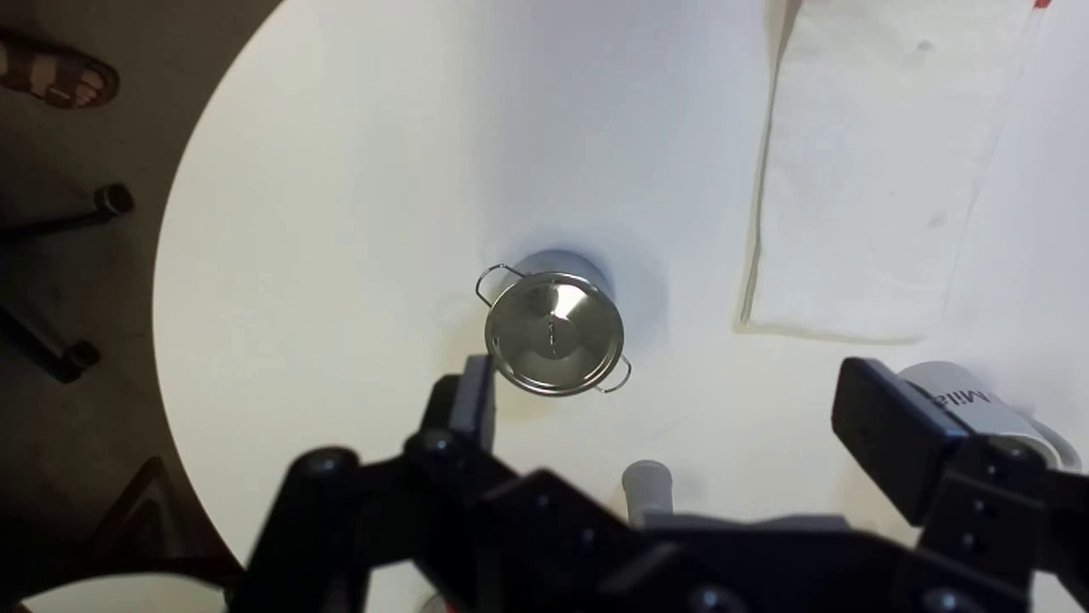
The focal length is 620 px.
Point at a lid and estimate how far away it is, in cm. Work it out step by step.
Location: (553, 362)
Endpoints: (485, 334), (623, 334)
Size in the image = 623 − 485 = 138 px
Real size ≈ 9.7 cm
Depth = focal length × real size / size in the image = 620 × 9.7 / 138 = 43.6 cm
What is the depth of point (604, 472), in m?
0.577
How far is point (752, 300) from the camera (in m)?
0.486
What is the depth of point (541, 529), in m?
0.087
